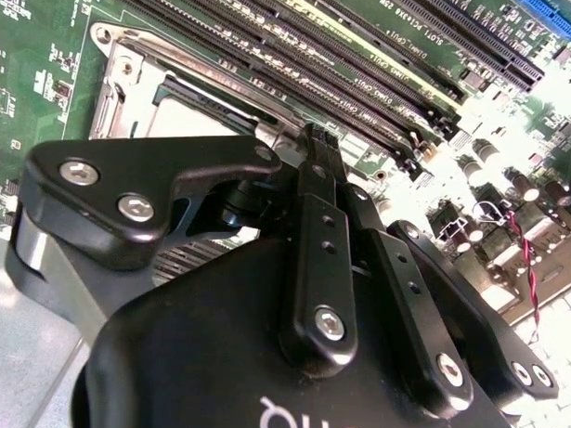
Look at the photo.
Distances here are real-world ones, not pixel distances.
**Question:** From point (288, 74), how far is point (473, 426)?
**Answer:** The 3D distance between point (288, 74) and point (473, 426) comes to 5.0 in.

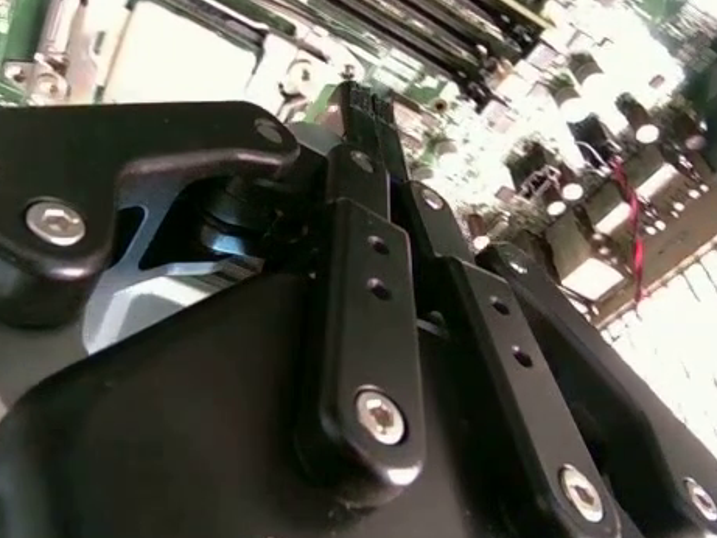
**Question:** From point (428, 378), how far is point (661, 66)?
**Answer:** The 3D distance between point (428, 378) and point (661, 66) comes to 6.2 in.

